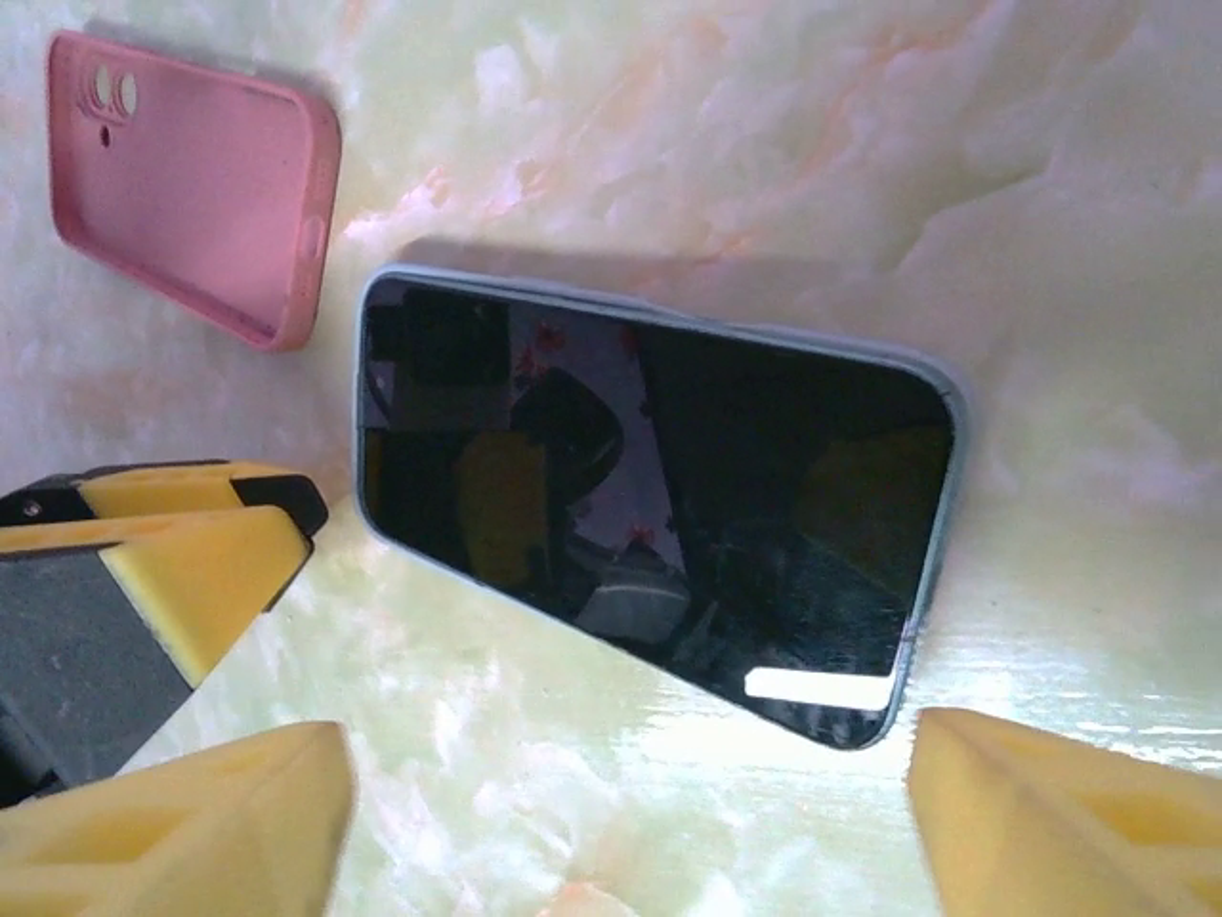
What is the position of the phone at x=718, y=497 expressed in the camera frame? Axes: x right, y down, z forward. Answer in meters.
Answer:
(0.021, 0.008, 0.151)
